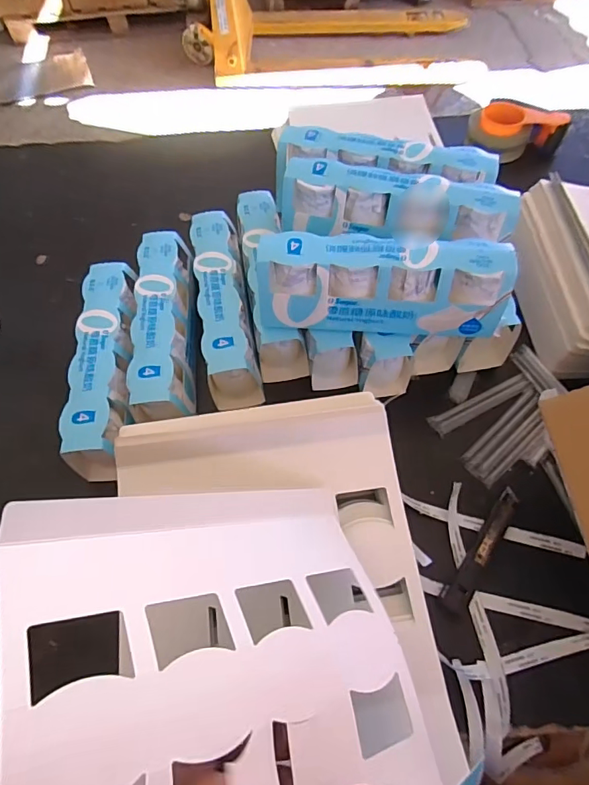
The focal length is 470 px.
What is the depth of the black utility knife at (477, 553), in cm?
53.7
